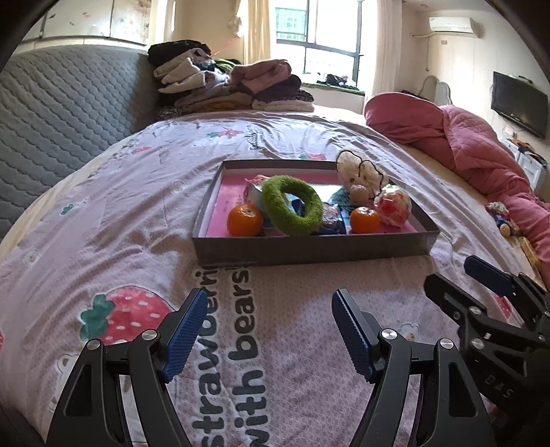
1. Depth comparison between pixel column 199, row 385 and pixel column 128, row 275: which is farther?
Pixel column 128, row 275
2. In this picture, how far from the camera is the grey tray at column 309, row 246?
Roughly 20.4 centimetres
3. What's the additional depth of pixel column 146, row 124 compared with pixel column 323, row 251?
Roughly 70.9 centimetres
